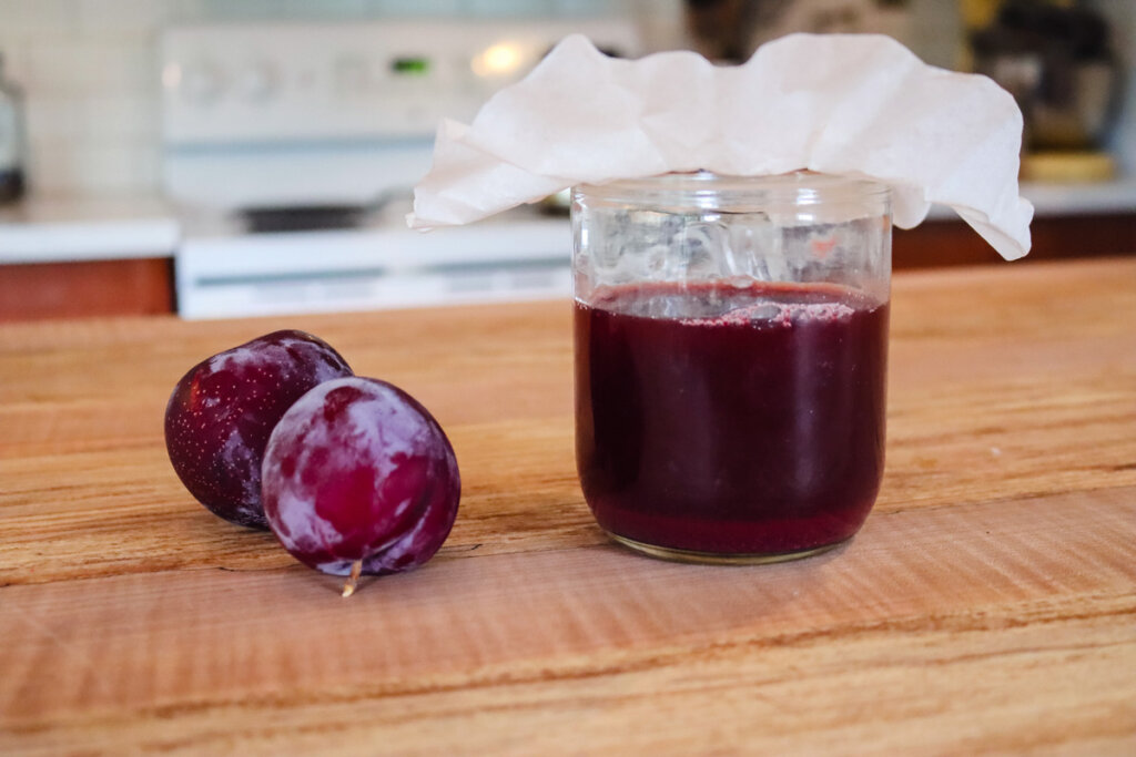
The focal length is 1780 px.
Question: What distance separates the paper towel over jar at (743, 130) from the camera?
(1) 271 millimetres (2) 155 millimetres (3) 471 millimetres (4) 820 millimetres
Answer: (3) 471 millimetres

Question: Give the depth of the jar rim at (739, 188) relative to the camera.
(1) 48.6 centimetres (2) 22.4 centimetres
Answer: (1) 48.6 centimetres

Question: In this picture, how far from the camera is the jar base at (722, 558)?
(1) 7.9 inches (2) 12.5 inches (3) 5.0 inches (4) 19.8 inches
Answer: (4) 19.8 inches

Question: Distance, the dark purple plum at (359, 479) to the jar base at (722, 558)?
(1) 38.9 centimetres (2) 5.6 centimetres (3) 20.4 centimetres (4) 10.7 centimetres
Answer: (4) 10.7 centimetres

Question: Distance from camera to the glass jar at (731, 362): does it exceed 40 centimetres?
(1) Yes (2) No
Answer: (1) Yes

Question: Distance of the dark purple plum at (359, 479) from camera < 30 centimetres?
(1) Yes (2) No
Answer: (2) No

